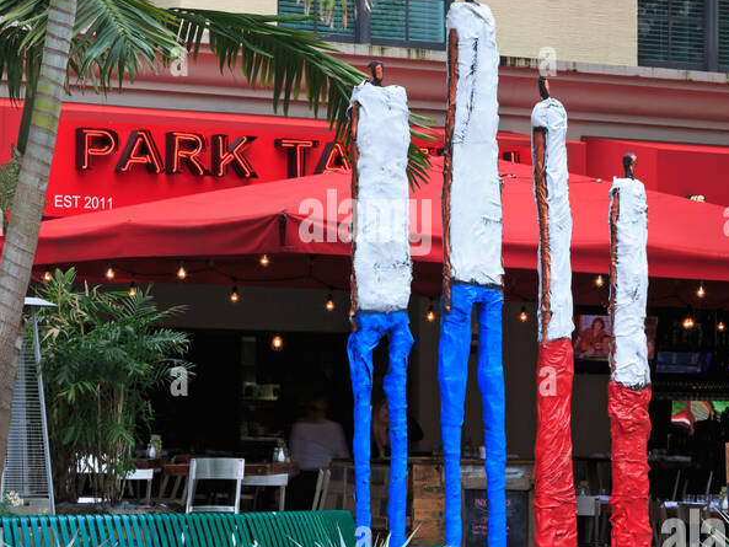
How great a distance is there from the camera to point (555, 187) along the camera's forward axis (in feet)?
30.4

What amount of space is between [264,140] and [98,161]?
1674mm

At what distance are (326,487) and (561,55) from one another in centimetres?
577

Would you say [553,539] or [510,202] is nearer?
[553,539]

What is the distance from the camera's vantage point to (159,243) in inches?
478

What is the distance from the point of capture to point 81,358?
47.1 feet

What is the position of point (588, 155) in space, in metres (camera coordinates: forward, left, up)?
(19.54, -2.37, 1.25)

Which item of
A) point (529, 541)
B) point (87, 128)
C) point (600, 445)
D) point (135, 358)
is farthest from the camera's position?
point (600, 445)

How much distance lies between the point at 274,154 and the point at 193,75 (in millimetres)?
1151

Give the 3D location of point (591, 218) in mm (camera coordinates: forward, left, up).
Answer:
(12931, -1598, 389)

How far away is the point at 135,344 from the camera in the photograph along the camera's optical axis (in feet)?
48.2

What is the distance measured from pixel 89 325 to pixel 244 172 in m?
2.95

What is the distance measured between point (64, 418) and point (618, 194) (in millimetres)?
6461

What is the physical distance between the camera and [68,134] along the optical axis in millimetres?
17490

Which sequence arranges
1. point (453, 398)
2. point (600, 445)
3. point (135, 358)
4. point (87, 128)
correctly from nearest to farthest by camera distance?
point (453, 398)
point (135, 358)
point (87, 128)
point (600, 445)

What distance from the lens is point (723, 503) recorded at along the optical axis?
13548mm

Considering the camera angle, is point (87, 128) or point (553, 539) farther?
point (87, 128)

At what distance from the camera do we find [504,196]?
42.5 ft

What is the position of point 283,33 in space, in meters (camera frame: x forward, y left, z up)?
(12.16, 0.54, 1.58)

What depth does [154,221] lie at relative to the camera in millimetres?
12252

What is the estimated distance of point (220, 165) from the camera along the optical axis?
17942 millimetres

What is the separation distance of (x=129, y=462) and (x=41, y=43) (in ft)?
16.0

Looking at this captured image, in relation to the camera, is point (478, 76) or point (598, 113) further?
point (598, 113)
